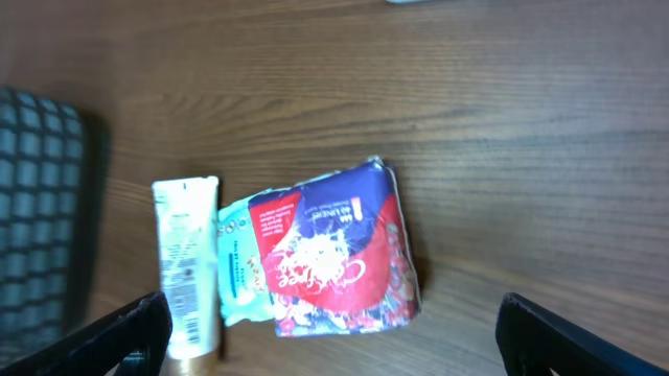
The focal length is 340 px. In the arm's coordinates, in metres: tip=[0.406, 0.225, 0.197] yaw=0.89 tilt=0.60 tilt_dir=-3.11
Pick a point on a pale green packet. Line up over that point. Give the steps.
Pale green packet: pixel (243, 286)
Where the gripper would land: (433, 232)
Error right in the picture ~ -0.170 m
Error up in the picture ~ -0.058 m
Picture right, in the arm's axes = (cos(yaw), sin(yaw)) = (cos(0.89), sin(0.89)) = (0.629, 0.777)
Picture up, in the arm's axes = (-sin(yaw), cos(yaw)) = (-0.777, 0.629)
Move = error right * picture right + error up * picture up = -0.170 * (0.629, 0.777) + (-0.058) * (-0.777, 0.629) = (-0.062, -0.169) m
Target = tip + move = (0.406, 0.225) + (-0.062, -0.169) = (0.344, 0.056) m
Length of the move = sqrt((-0.062)**2 + (-0.169)**2) = 0.180 m
Already lined up (within 0.02 m)? 0.180 >= 0.02, so no
